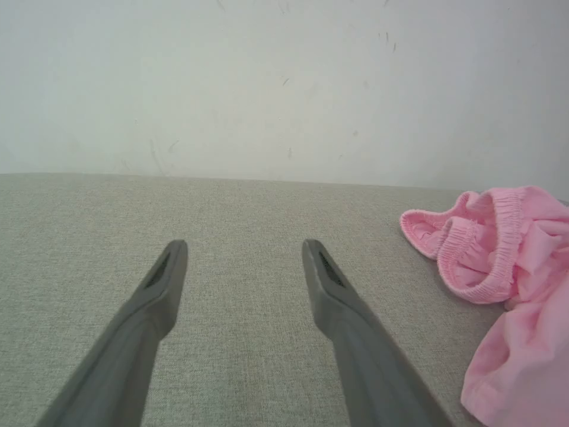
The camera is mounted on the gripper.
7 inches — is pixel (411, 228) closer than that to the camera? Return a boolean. false
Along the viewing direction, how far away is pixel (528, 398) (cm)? 18.1 centimetres
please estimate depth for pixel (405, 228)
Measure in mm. 317 millimetres
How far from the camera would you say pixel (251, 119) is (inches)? 21.1 inches
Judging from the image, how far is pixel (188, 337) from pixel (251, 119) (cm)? 43.0 centimetres
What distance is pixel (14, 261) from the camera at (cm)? 22.1 centimetres
